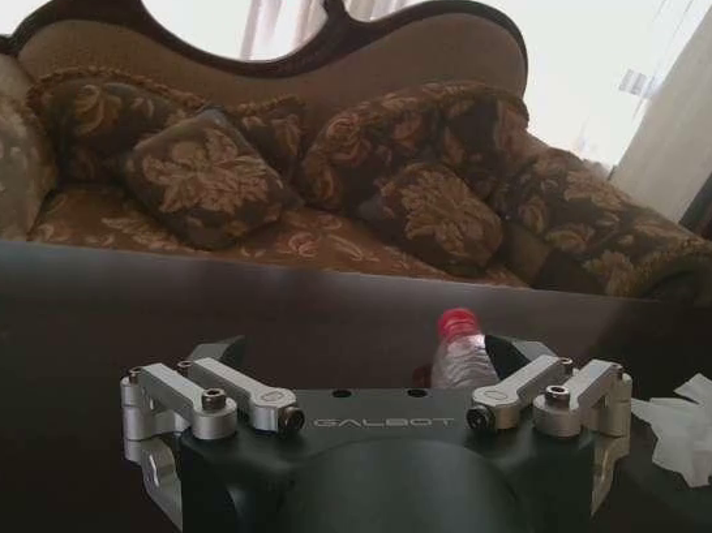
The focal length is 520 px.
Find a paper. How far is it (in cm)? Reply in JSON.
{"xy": [706, 432], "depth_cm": 40.7}
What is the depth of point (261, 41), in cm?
210.1
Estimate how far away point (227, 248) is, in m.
1.202
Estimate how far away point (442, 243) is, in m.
1.399
